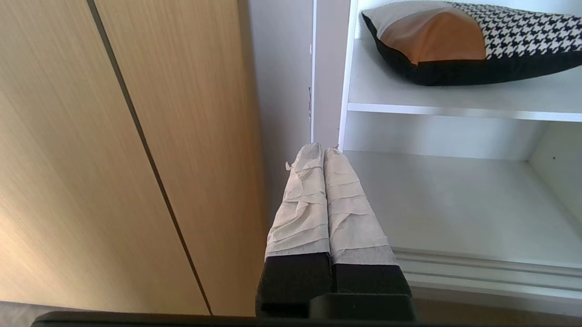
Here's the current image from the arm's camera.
Which is further off, the square patchwork cushion at (468, 42) or point (540, 296)? -> Point (540, 296)
What distance is point (284, 72) from the camera at? -> 456 mm
Which is closer to the camera if you compare point (245, 64) and point (532, 138)? -> Point (245, 64)
the depth at point (29, 138)? -> 425 mm
Please determine how far apart the square patchwork cushion at (468, 42) and point (540, 296) are. -> 700 mm
Nearer to camera: point (34, 51), or point (287, 102)? -> Point (34, 51)
